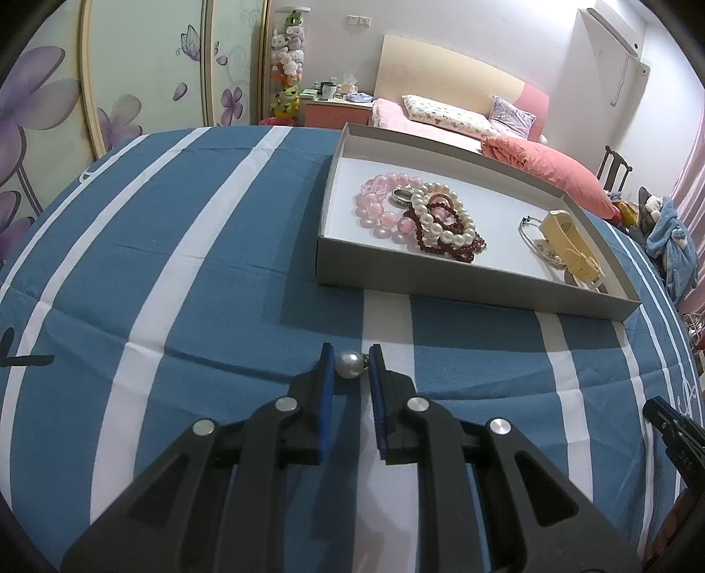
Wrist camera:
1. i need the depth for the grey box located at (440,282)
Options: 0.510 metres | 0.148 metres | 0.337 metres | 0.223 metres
0.148 metres
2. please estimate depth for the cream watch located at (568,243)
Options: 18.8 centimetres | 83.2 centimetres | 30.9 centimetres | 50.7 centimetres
18.8 centimetres
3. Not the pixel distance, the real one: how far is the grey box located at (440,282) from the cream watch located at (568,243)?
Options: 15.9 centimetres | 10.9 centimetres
15.9 centimetres
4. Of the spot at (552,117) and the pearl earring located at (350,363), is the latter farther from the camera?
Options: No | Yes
No
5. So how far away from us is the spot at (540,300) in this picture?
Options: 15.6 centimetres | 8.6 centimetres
15.6 centimetres
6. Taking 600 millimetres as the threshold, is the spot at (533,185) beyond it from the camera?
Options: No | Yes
No
